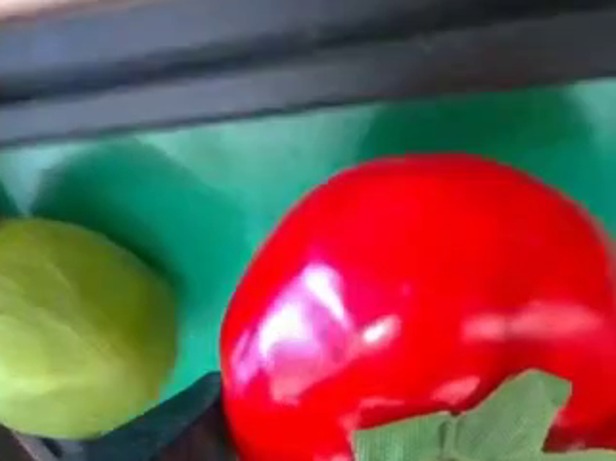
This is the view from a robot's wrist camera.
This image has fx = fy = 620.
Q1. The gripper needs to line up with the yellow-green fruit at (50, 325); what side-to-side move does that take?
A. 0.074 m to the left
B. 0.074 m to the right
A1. A.

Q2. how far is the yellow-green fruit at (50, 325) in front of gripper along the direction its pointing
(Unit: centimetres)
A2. 1.3 cm.

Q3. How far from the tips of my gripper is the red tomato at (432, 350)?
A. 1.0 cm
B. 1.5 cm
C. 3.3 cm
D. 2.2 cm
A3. C.

